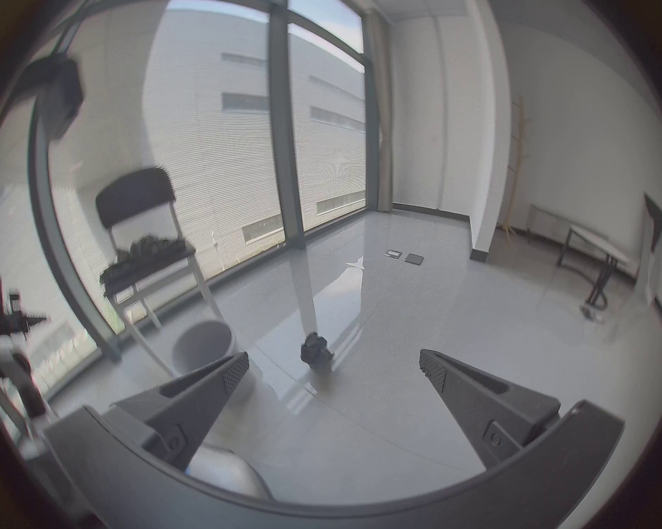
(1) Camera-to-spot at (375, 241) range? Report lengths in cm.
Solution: 159.6 cm
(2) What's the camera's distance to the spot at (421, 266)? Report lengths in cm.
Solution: 118.2 cm
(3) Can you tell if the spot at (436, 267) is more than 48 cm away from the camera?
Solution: yes
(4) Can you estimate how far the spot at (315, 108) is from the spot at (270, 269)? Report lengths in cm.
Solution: 150.7 cm
